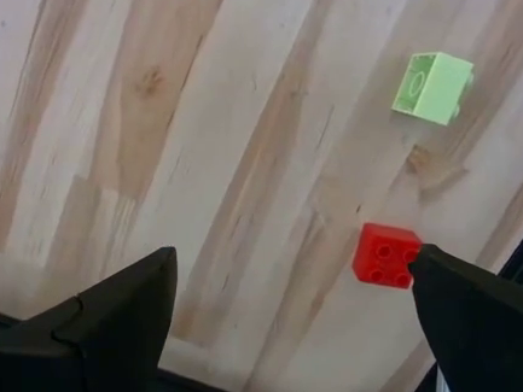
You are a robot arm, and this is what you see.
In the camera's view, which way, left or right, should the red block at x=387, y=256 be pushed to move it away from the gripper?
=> right
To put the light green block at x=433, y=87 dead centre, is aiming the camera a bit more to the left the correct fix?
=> no
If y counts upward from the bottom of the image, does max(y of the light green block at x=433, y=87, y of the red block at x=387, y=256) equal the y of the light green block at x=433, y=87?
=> yes
